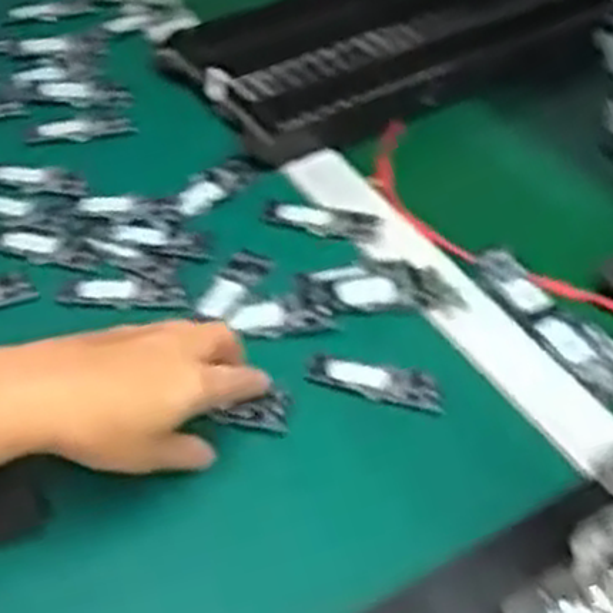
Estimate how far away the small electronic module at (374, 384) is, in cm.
60.6
